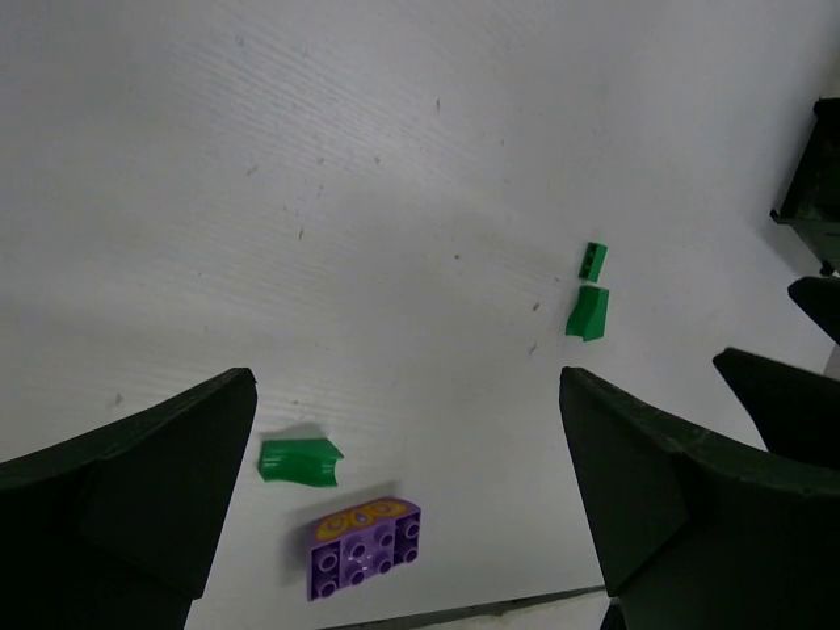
Question: How far is the purple lego from where the fingertips are, in millimetres? Number only.
Answer: 135

